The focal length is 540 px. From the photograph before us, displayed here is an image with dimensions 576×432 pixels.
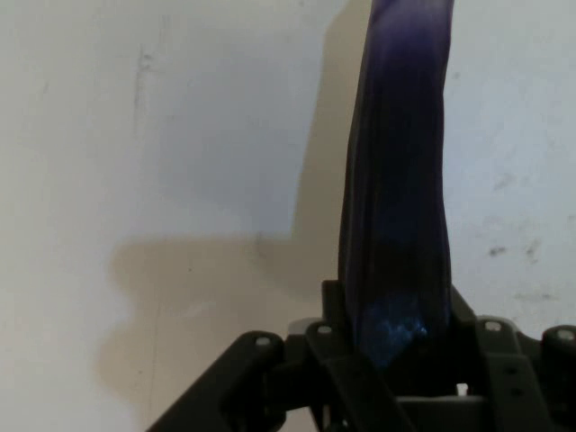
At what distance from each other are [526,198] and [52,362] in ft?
0.807

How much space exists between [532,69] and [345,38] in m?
0.089

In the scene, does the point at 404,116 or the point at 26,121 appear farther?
the point at 26,121

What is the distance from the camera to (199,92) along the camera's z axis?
0.271 metres

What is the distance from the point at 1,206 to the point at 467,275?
9.20 inches

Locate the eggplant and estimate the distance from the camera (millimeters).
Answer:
(396,207), 155 millimeters

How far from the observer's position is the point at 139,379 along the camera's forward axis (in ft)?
0.897

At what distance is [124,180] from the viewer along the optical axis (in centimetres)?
27.3

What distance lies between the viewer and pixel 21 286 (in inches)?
10.93

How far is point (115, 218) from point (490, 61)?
0.198 metres

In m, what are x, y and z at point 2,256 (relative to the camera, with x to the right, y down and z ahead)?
(-0.145, 0.021, 0.278)

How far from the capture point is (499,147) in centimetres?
26.1

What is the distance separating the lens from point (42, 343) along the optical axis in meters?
0.277

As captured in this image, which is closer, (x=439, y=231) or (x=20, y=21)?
(x=439, y=231)

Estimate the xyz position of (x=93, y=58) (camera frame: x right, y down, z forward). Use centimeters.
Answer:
(-9.8, -7.8, 27.4)

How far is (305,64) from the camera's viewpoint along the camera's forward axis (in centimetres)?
26.7

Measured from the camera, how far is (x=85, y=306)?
0.275m
